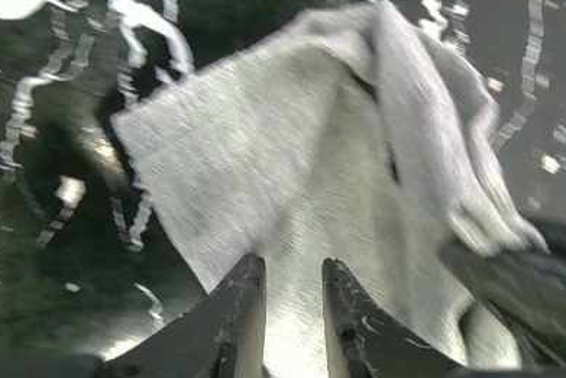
[request] With 9.1 cm more along my pointing direction, would I still be short of the napkin at x=275, y=154? True or false?
[reply] False.
[request] Give the horizontal offset in the image from the fingertips to the napkin at x=275, y=154. Give it in cm. Use signs: + is right.
[reply] -0.7
